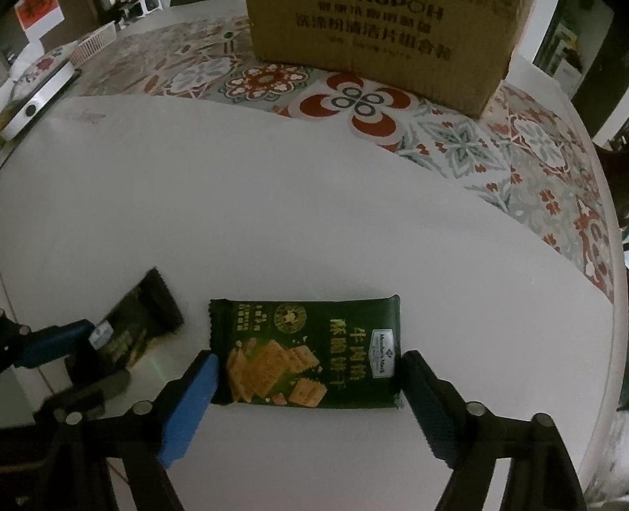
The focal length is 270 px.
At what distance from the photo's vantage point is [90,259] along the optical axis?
0.447ft

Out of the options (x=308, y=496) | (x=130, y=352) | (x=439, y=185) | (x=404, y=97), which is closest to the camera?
(x=308, y=496)

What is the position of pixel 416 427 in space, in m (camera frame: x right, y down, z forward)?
(0.048, 0.079, 0.100)

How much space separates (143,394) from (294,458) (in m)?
0.083

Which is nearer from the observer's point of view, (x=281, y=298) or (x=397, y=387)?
(x=397, y=387)

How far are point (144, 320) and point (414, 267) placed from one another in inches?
5.57

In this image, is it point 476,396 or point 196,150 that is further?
point 196,150

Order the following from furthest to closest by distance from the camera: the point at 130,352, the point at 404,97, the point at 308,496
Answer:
1. the point at 404,97
2. the point at 130,352
3. the point at 308,496

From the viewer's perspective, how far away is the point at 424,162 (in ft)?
0.534

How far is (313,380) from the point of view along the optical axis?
0.326ft

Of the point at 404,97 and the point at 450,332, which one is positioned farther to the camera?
the point at 404,97

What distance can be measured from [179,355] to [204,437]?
0.042m

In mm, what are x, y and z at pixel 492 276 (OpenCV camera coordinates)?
(102, 10, 130)

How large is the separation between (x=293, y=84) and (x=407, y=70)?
3.90 inches

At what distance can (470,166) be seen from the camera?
0.538 ft

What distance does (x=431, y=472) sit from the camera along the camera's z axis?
0.089m

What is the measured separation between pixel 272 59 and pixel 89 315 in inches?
10.70

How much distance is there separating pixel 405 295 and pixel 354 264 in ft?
0.097

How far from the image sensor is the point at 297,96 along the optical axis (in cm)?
19.4

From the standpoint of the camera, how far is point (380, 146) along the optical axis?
167 mm

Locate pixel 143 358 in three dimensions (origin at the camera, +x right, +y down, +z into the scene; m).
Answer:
(-0.089, 0.052, 0.112)

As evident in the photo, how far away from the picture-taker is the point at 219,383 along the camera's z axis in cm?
10.2

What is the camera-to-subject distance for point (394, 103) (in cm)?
19.1
